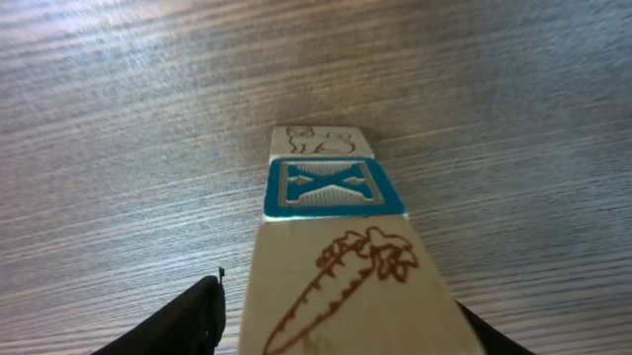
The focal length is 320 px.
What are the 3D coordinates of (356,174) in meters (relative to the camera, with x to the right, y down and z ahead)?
(0.010, -0.001, 0.080)

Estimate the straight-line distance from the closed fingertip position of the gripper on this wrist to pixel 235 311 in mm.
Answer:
80

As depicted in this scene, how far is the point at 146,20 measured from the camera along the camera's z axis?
10.0cm

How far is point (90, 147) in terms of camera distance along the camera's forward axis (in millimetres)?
116

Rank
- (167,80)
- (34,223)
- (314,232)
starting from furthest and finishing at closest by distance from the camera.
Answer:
(34,223) → (167,80) → (314,232)

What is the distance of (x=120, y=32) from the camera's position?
10.0 cm

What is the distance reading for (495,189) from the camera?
13.6 cm

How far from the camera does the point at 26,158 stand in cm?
11.7

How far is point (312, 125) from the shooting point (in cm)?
11.8

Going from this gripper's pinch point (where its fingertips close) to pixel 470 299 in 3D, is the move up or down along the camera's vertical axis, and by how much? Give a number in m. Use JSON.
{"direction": "down", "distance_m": 0.029}

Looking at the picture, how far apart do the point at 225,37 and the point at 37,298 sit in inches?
5.84

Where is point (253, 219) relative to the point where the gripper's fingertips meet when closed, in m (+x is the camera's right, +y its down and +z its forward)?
(-0.026, -0.016, 0.039)

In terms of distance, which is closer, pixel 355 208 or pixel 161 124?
pixel 355 208

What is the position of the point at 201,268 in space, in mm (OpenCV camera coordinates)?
(-52, 41, 144)

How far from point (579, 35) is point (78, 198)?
0.19 meters

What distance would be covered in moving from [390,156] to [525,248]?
87 millimetres

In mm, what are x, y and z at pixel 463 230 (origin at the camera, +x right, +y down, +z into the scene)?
(66, 24, 144)

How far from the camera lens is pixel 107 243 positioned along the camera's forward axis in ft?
0.44

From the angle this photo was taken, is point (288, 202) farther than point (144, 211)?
No

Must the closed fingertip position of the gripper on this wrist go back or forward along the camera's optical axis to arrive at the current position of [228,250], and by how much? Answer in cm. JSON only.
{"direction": "forward", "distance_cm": 4.6}

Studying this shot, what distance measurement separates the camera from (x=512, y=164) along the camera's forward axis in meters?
0.13

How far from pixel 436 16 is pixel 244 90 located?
69 mm

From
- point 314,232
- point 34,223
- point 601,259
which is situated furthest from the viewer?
point 601,259

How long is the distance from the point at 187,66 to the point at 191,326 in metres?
0.08

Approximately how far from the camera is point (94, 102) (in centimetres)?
10.9

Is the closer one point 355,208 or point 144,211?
point 355,208

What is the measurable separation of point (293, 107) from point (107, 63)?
2.47 inches
